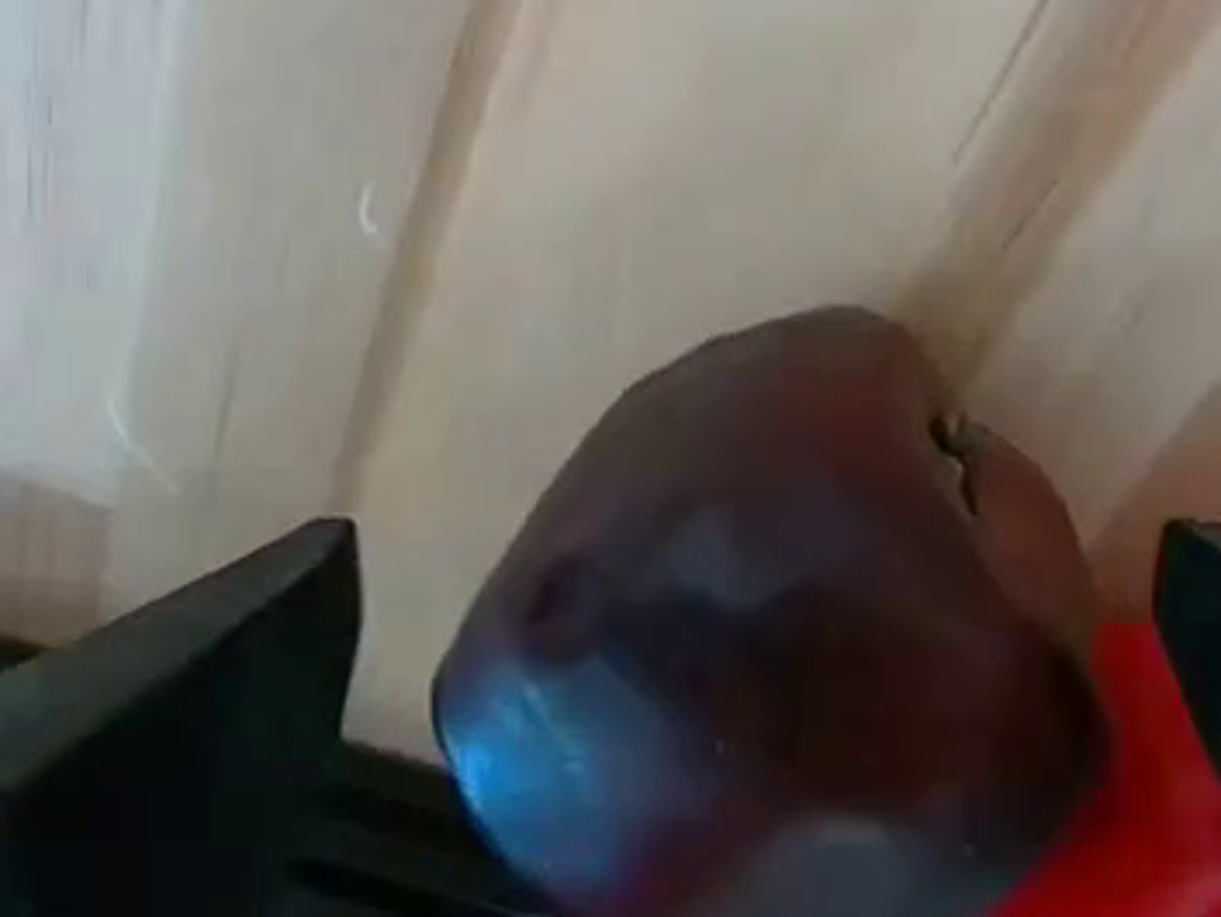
Question: Width of the dark red apple please. (in centimeters)
Answer: The breadth of the dark red apple is about 7.1 centimetres.

